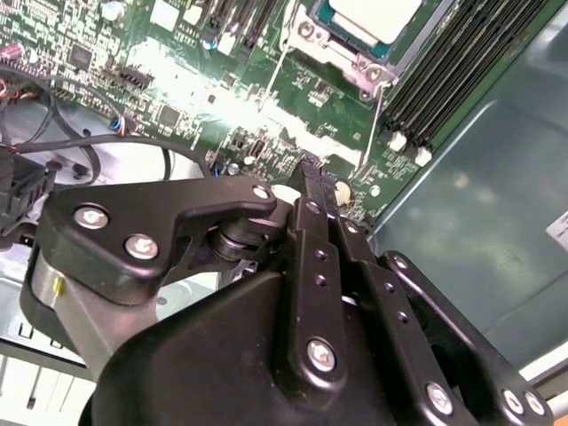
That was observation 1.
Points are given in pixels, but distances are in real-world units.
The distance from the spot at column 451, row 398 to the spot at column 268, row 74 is 7.5 inches.
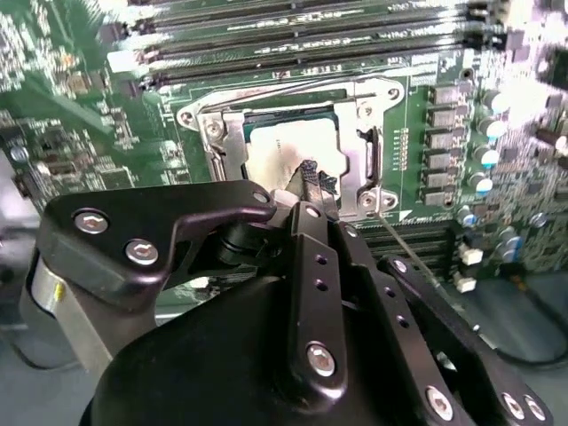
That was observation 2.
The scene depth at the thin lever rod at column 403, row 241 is 7.7 inches.
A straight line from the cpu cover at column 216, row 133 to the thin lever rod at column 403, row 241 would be 4.6 inches long.
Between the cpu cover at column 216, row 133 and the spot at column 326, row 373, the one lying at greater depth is the cpu cover at column 216, row 133.
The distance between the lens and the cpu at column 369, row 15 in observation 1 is 7.3 inches.
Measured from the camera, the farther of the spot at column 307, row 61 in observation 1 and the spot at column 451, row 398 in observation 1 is the spot at column 307, row 61 in observation 1.
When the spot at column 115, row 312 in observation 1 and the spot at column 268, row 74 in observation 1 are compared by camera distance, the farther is the spot at column 268, row 74 in observation 1.
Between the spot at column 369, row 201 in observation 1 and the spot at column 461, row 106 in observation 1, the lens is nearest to the spot at column 461, row 106 in observation 1.
